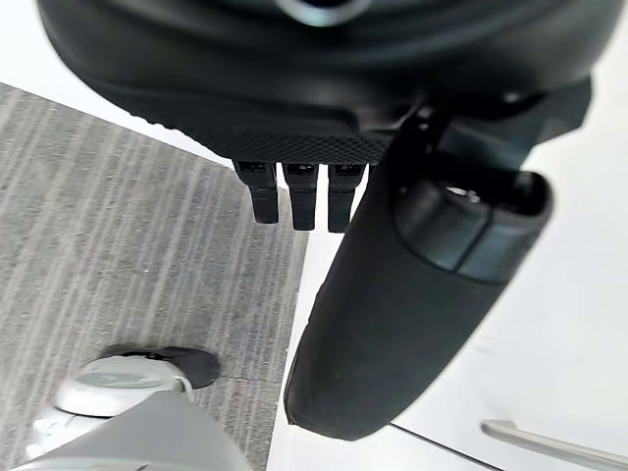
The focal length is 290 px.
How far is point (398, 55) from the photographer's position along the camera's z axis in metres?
0.039

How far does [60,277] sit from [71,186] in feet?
0.527

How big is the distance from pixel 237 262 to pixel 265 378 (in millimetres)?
242

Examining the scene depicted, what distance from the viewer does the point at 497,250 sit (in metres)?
0.039

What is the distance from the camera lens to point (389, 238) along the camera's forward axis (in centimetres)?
4.0

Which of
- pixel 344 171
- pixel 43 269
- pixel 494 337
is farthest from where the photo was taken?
pixel 43 269

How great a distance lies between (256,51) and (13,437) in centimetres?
66.0

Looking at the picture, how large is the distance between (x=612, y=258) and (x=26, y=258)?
28.62 inches

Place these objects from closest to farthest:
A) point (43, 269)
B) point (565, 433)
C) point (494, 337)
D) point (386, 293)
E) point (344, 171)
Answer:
point (386, 293)
point (344, 171)
point (565, 433)
point (494, 337)
point (43, 269)

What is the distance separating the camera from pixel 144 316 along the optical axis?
530 millimetres

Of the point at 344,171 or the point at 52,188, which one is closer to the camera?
the point at 344,171

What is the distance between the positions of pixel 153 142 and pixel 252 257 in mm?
300

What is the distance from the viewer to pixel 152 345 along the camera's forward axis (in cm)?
52.7

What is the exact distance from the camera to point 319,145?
0.075m

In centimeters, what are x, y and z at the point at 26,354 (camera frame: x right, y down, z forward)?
(-47.3, 16.5, 44.5)

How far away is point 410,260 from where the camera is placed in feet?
0.132

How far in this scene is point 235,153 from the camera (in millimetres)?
82

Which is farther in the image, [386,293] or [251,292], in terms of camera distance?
[251,292]

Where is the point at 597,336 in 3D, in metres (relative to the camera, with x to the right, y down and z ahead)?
(0.159, 0.052, 0.173)

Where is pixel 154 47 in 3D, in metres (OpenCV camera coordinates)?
(-0.024, -0.028, 0.041)

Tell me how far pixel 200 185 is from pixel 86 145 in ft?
0.669

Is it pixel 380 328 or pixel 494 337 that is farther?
pixel 494 337

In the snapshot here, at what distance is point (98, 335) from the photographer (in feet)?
1.634
